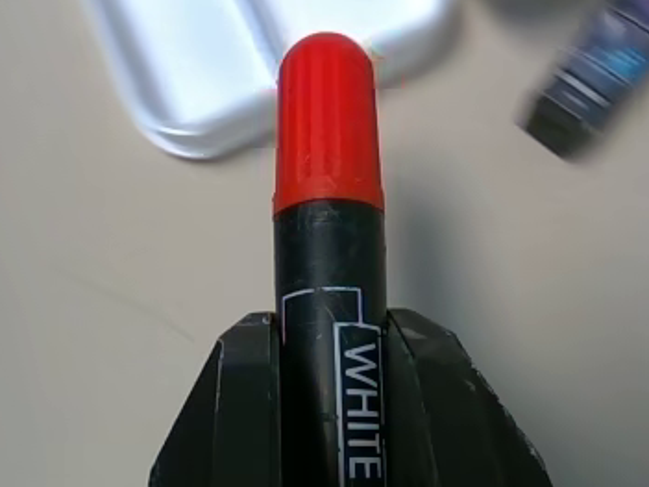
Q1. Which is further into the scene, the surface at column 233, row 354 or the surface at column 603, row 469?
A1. the surface at column 603, row 469

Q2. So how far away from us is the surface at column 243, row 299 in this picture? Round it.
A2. 0.20 m

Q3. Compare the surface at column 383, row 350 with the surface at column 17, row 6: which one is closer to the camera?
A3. the surface at column 383, row 350

